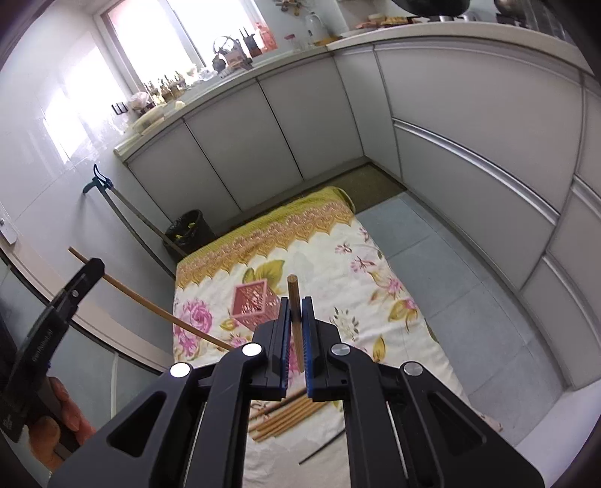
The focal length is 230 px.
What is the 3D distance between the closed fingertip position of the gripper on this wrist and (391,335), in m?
0.326

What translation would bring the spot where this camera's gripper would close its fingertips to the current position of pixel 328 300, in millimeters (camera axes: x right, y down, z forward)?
(69, 75, 357)

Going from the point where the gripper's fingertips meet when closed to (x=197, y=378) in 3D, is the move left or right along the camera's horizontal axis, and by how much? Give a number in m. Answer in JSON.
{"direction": "left", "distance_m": 0.036}

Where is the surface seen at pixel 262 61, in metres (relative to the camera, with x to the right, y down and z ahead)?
(-0.229, -1.261, 1.169)

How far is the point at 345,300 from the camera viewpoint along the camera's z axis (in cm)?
46.9

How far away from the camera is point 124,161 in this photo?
915 millimetres

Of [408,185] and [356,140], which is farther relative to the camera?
[356,140]

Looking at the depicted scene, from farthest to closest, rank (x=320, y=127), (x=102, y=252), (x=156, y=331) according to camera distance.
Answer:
1. (x=320, y=127)
2. (x=156, y=331)
3. (x=102, y=252)

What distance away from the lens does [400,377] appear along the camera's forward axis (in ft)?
0.212

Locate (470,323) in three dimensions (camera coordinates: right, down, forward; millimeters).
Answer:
(560, 242, 563)

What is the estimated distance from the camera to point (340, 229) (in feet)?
1.993

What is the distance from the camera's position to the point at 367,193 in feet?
3.833

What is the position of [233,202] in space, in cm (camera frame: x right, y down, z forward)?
(-36.0, -26.4, 127.6)

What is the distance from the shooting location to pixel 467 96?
0.369m

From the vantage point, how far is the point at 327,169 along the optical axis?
1300 mm

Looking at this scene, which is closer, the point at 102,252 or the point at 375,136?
the point at 102,252

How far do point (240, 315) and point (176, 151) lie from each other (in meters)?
0.985

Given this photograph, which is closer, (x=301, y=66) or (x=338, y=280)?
(x=338, y=280)

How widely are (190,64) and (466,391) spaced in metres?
2.257

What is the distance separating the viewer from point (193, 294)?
64.7 centimetres

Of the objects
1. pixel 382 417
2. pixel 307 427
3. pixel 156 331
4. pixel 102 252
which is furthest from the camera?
pixel 156 331

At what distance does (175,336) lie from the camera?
0.567 m

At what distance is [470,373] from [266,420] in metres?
0.586

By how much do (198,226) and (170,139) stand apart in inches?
18.82

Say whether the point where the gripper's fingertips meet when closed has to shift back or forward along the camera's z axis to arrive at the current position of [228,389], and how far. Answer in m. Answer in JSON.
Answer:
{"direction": "back", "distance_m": 0.071}

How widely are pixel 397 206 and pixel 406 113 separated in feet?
1.521

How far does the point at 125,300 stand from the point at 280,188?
38.95 inches
